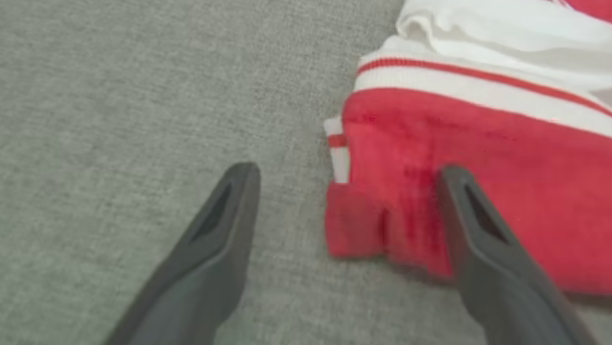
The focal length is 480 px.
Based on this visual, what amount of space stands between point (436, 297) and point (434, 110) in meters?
0.04

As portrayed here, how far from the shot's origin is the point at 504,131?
10.7 cm

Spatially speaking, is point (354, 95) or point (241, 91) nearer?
point (354, 95)

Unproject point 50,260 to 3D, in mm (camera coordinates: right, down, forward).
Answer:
(-53, 18, 106)

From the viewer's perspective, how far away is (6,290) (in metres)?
0.10

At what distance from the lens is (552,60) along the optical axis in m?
0.14

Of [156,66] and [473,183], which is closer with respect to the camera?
[473,183]

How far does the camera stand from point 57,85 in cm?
13.7

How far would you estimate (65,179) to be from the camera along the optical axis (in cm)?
11.8

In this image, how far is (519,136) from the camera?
107mm

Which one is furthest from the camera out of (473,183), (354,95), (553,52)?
(553,52)

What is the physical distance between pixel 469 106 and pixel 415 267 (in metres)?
0.04

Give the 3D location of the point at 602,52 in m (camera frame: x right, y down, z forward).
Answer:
(0.090, -0.036, 0.131)

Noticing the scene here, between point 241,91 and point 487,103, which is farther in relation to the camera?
point 241,91

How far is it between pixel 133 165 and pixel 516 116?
9.4 centimetres

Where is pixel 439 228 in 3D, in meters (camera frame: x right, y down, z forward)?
(0.030, 0.013, 0.104)

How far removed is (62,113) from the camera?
5.15 inches

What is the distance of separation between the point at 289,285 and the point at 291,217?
17 millimetres

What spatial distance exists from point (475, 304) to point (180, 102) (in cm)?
9.4

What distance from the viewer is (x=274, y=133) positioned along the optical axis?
129 mm

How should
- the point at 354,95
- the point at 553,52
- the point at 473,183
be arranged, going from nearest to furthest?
1. the point at 473,183
2. the point at 354,95
3. the point at 553,52

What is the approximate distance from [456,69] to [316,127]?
0.04 m

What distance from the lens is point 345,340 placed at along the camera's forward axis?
98 mm
